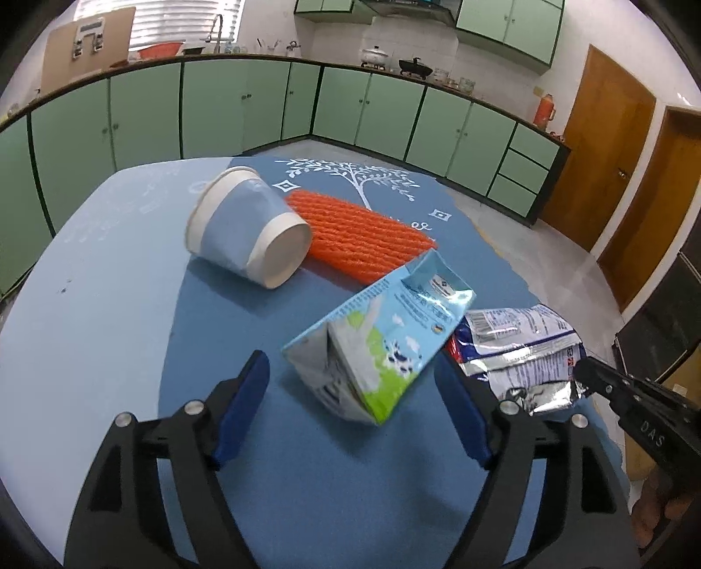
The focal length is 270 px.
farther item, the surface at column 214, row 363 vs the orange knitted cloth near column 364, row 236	the orange knitted cloth near column 364, row 236
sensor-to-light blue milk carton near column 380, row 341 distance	127 millimetres
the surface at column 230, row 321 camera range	154 millimetres
